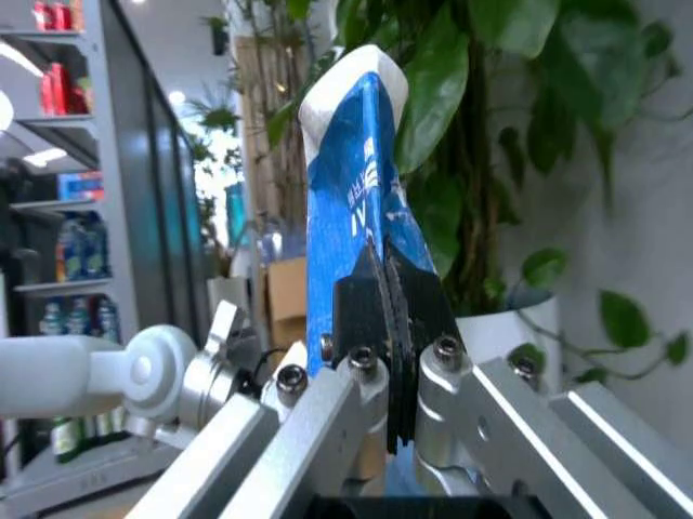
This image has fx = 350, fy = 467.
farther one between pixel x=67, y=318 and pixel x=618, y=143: pixel x=67, y=318
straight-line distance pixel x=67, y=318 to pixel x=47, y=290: 0.11 metres
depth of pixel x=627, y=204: 0.85 metres
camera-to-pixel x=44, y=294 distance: 1.43 metres
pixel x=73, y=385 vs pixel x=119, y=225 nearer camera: pixel x=73, y=385
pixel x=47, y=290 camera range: 1.42 metres
